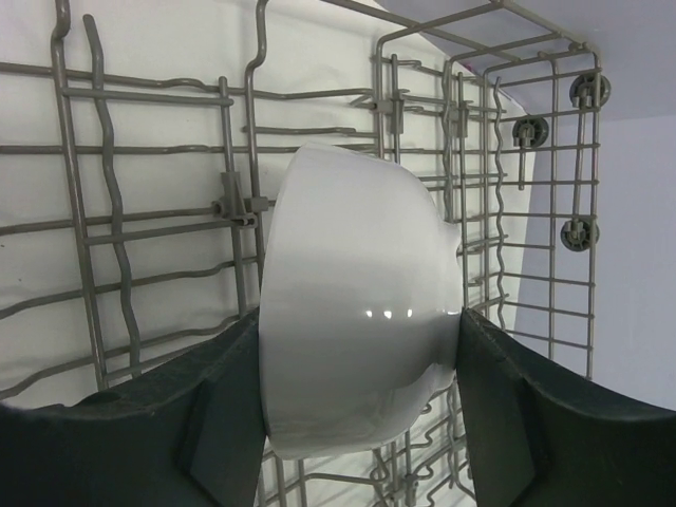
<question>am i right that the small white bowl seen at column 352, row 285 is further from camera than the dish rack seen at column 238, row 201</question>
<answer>No.</answer>
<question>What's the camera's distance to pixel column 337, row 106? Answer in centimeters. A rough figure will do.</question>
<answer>28cm.</answer>
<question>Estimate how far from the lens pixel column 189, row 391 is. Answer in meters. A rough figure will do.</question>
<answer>0.08m.</answer>
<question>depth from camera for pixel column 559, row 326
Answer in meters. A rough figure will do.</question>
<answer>0.50m.</answer>
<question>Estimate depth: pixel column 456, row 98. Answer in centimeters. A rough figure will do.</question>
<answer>37cm.</answer>
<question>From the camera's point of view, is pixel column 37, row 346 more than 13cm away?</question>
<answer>Yes.</answer>
